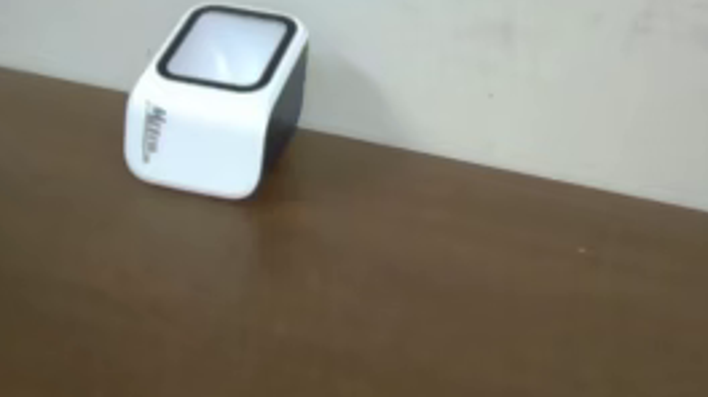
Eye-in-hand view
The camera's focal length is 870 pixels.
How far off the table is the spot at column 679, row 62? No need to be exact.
100 mm.
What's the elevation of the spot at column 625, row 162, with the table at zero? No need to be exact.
23 mm.
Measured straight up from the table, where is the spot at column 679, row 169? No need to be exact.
26 mm.
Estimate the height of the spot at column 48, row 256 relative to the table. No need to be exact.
0 mm.
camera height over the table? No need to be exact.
252 mm.
